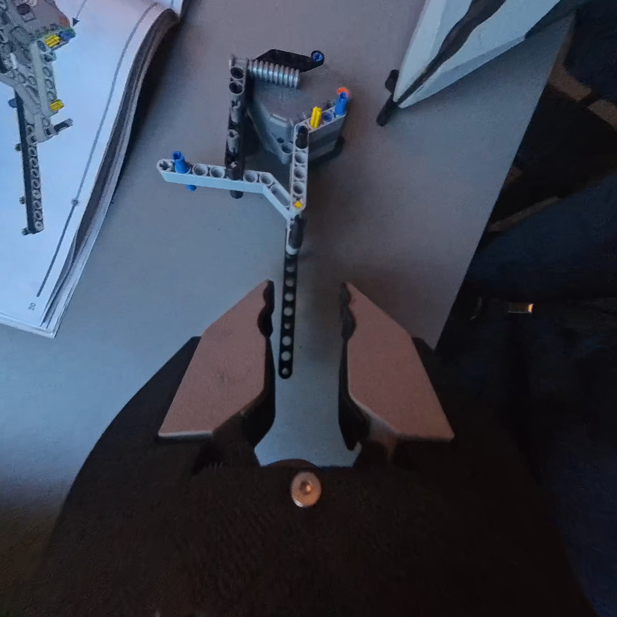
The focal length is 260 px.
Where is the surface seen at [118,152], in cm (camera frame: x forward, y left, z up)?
(14.2, 10.4, 8.6)

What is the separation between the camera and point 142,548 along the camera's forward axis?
0.043 m

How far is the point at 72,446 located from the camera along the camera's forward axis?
0.144 metres

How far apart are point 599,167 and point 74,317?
51.6 centimetres

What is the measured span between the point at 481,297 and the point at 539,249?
52 mm

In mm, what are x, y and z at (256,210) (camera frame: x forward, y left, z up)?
(161, 32, 61)

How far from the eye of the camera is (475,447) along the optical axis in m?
0.060

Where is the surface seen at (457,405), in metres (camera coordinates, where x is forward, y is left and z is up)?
(0.070, -0.040, -0.026)

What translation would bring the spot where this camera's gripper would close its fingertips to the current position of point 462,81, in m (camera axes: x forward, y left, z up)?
(0.032, -0.110, 0.146)

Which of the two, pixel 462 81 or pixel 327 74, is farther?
pixel 462 81

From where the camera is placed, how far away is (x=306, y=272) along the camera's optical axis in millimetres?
167

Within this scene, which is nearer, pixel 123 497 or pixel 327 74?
pixel 123 497

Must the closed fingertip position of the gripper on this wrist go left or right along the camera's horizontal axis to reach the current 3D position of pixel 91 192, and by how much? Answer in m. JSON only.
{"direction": "left", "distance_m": 0.114}

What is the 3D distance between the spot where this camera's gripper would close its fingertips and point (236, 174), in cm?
6.6

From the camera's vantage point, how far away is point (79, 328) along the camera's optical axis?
144mm

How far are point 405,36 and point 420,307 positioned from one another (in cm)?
18.4

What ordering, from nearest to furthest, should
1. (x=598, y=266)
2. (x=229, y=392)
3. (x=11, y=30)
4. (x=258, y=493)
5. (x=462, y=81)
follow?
(x=258, y=493), (x=229, y=392), (x=11, y=30), (x=598, y=266), (x=462, y=81)

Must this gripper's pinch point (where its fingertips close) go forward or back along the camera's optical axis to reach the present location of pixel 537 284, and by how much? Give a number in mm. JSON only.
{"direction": "forward", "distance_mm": 33}

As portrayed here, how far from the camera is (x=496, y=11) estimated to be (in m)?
0.131

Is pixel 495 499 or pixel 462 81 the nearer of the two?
pixel 495 499

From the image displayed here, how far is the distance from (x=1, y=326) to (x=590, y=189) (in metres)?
0.391

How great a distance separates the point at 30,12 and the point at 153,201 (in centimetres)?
9.0

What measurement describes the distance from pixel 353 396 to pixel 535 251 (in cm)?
21.4

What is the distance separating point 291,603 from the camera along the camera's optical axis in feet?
0.123

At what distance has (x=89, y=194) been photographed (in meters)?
0.136

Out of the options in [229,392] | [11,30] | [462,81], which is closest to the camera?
[229,392]

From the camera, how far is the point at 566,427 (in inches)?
5.76
